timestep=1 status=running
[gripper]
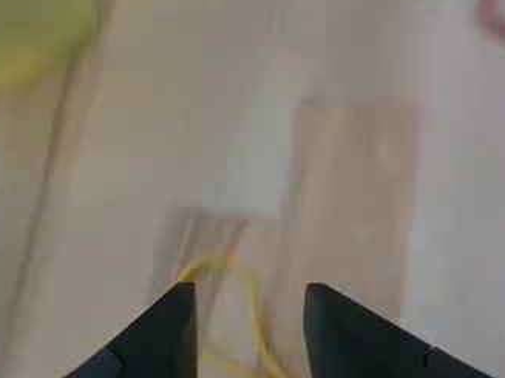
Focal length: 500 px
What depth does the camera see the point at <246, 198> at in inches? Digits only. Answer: 7.2
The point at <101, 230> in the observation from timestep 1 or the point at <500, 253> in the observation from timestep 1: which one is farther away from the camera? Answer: point at <101, 230> in the observation from timestep 1
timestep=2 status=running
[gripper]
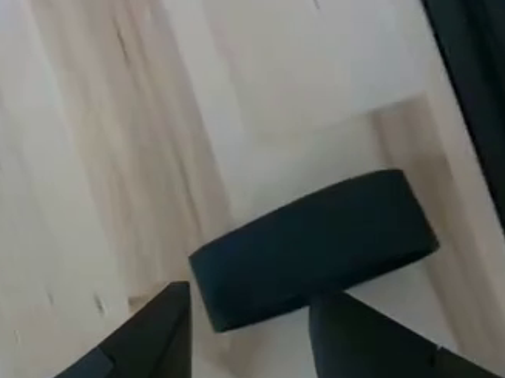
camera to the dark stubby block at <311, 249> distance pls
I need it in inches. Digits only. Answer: 4.5
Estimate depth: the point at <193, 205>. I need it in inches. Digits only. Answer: 5.1
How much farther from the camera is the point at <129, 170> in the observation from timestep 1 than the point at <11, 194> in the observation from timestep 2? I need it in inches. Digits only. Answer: 2.7
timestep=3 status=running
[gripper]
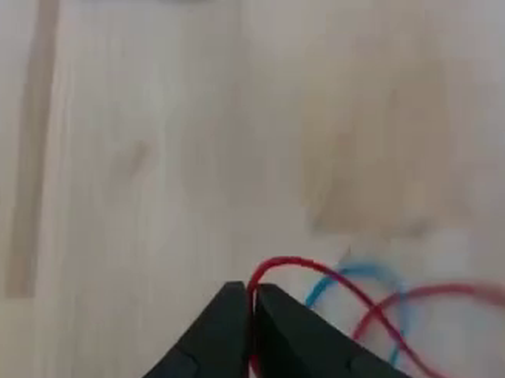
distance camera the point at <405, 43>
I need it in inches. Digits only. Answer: 6.7
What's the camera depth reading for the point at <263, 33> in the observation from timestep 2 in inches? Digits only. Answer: 5.2
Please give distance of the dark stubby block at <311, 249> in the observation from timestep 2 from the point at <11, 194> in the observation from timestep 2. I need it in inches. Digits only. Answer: 3.1
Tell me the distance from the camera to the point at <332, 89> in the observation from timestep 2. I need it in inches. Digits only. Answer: 5.2
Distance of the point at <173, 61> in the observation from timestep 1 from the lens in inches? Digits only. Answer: 8.1
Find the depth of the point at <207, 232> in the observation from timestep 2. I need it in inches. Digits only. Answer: 5.1
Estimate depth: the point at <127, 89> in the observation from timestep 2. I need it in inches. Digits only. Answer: 5.1
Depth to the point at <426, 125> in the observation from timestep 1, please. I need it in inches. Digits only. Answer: 7.0
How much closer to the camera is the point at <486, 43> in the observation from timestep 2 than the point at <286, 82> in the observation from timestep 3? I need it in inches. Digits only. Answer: 1.5
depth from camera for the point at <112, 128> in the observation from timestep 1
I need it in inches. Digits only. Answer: 8.0
